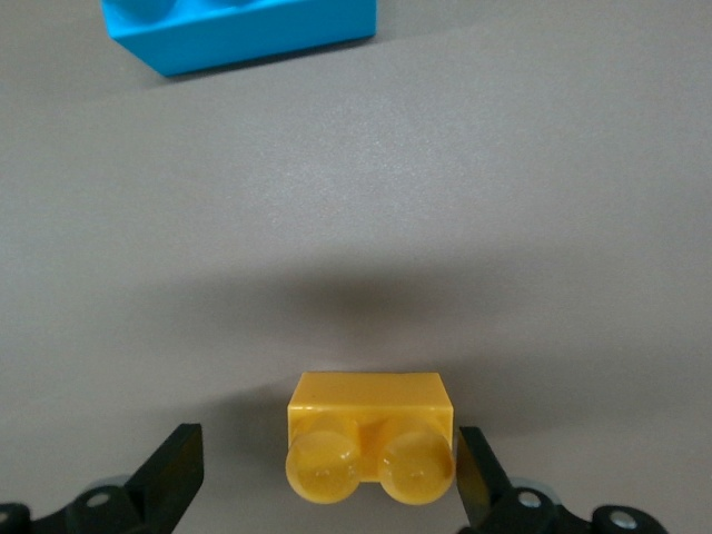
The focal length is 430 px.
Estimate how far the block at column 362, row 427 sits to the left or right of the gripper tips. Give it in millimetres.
right: 11
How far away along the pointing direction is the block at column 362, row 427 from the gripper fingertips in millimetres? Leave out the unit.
7
